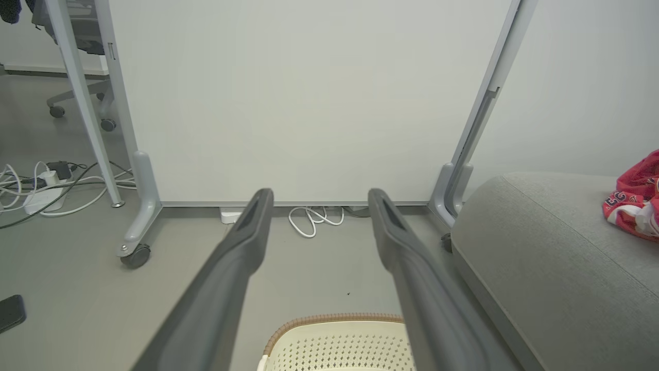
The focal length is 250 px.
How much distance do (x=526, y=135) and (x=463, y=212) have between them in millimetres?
443

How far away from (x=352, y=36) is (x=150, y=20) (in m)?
0.46

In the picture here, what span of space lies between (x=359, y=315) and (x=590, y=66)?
1020 millimetres

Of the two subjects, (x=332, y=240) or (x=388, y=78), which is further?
(x=332, y=240)

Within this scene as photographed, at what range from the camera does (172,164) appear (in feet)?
2.34

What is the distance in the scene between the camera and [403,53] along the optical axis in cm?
66.2

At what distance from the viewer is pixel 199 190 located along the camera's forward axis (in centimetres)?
76.7

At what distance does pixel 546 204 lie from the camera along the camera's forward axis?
0.48 meters

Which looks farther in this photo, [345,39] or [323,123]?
[323,123]

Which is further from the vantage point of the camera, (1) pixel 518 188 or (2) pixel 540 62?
(2) pixel 540 62

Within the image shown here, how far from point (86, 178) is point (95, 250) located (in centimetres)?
42.5

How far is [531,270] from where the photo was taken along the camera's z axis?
46.0cm

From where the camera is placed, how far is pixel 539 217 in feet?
1.56

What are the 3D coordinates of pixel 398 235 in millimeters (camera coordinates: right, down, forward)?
(21, 18, 77)

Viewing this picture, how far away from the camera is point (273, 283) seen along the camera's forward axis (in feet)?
2.14

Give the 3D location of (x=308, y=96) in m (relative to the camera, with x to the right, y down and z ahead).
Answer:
(-0.055, -0.214, 0.677)

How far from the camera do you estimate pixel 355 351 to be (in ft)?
1.53

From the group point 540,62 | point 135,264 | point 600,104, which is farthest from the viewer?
point 600,104

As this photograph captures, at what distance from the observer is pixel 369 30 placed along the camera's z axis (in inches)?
24.42

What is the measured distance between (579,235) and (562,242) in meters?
0.03

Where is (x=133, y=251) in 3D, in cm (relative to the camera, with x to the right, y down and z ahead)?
(-49.6, 19.2, 61.7)

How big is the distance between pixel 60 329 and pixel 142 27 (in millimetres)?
675

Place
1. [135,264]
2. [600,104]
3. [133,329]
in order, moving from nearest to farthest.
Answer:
[133,329], [135,264], [600,104]
